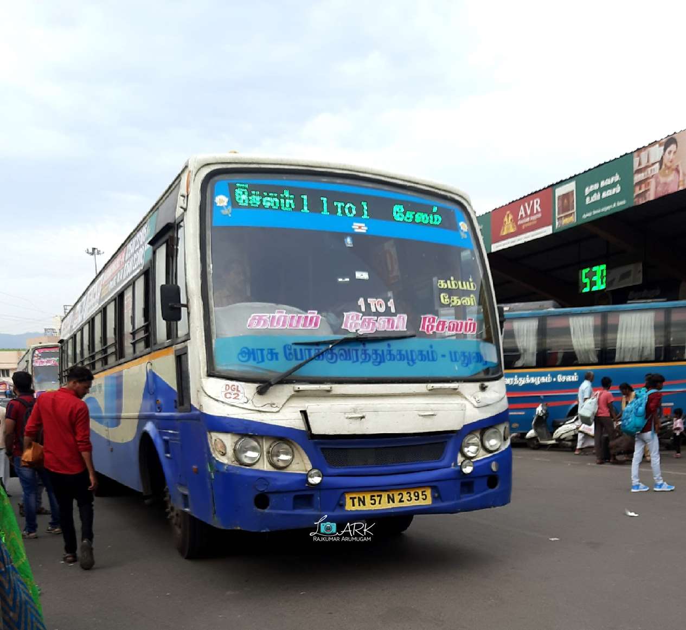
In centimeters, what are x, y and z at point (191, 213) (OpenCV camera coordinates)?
(-109, -73, 565)

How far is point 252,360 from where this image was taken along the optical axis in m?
5.27

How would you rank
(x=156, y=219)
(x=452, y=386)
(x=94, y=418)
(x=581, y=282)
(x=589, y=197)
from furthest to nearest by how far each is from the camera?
(x=581, y=282) > (x=589, y=197) > (x=94, y=418) > (x=156, y=219) > (x=452, y=386)

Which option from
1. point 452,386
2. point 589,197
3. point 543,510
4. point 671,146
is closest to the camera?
point 452,386

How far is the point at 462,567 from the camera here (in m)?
5.94

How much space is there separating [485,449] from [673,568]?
1.71m

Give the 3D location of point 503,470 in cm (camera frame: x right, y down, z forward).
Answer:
(118, 115, 582)

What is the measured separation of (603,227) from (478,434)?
61.4 ft

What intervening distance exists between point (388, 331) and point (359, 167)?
137cm

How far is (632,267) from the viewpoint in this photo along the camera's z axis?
1005 inches

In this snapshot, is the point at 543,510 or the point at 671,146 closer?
the point at 543,510

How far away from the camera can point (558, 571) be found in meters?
5.83

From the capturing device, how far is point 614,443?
560 inches

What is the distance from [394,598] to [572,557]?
189 cm

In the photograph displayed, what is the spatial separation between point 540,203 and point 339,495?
19.7 metres

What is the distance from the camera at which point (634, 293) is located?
26.0 m

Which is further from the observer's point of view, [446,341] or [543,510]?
[543,510]

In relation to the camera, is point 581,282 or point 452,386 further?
point 581,282

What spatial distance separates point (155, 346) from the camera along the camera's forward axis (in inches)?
264

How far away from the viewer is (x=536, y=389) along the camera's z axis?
62.3ft

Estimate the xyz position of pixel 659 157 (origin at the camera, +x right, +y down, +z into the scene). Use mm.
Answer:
(7395, -3685, 18484)

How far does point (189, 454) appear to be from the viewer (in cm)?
559

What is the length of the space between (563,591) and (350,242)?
2.82m
